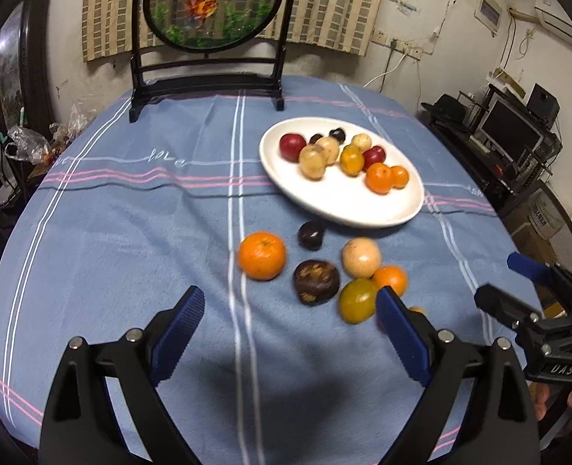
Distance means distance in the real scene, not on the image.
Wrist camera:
what is distance between the point at (148, 117) and the point at (383, 234)
No need to be exact. Answer: 50 centimetres.
Determine whether the point at (406, 121) or the point at (461, 193) is closer to the camera. Answer: The point at (461, 193).
Can you tell how far the point at (148, 117) is from the camera? No need to be exact. Answer: 39 centimetres.
For this image, determine the depth of the point at (369, 293). No need to be exact. Answer: 20 centimetres.
Order the point at (400, 312) and the point at (383, 234) by distance to the camera: which is closest? Answer: The point at (400, 312).
How far is the point at (410, 190) from me, looking through this camera? No need to be exact. Answer: 33 centimetres.
